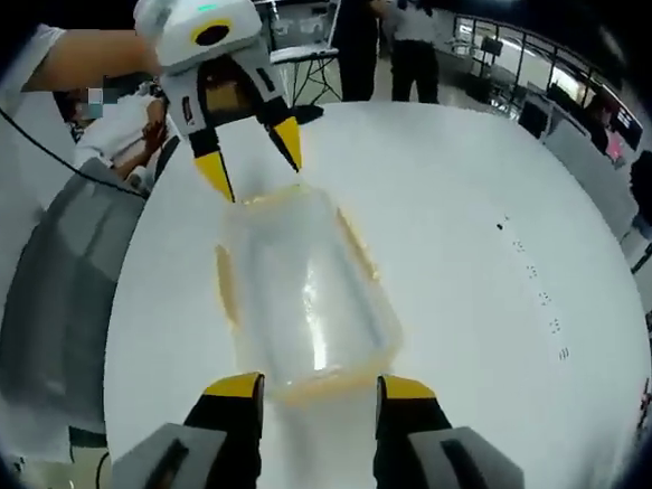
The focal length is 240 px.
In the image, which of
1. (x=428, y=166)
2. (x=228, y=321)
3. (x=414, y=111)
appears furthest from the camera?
(x=414, y=111)

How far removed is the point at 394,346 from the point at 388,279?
0.071 metres

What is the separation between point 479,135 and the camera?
0.466 m

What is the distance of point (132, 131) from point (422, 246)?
1112mm

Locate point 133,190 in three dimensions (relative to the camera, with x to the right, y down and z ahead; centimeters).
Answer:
(-39.8, -12.1, 36.1)

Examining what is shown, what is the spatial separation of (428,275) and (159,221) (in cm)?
41.1

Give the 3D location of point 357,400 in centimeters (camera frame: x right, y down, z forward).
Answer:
(2.8, 13.3, 16.9)

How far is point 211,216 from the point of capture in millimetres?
316

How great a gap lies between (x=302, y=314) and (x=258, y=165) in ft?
0.930

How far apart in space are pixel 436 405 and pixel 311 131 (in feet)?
1.620

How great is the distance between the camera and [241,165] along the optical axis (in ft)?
1.288

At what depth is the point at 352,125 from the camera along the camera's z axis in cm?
46.5

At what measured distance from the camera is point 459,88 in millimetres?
2871

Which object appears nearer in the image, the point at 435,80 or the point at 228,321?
the point at 228,321

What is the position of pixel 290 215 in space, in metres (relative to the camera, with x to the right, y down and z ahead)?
(-0.046, -0.038, 0.303)

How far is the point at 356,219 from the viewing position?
292 millimetres

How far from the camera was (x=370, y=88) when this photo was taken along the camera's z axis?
124.5cm

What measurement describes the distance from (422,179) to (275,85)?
10.36 inches

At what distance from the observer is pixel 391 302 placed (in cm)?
22.3

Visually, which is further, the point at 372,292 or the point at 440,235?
the point at 440,235

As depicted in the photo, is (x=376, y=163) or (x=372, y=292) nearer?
(x=372, y=292)

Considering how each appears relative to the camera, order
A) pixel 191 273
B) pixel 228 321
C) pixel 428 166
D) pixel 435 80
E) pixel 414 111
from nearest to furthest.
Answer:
1. pixel 228 321
2. pixel 191 273
3. pixel 428 166
4. pixel 414 111
5. pixel 435 80

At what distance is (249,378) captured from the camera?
90 mm
